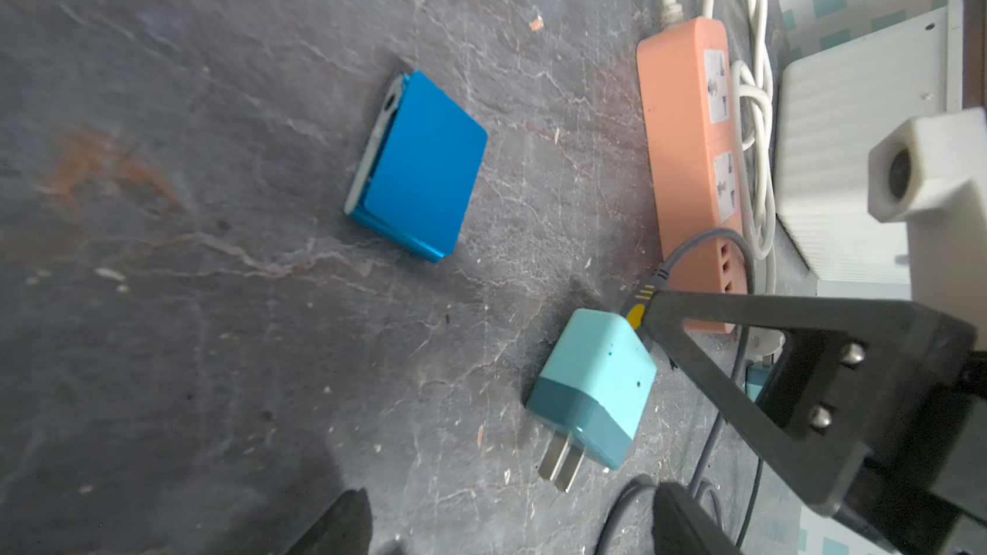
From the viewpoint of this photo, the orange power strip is twenty centimetres away.
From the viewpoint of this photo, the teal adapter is fourteen centimetres away.
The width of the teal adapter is four centimetres.
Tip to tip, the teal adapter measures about seven centimetres.
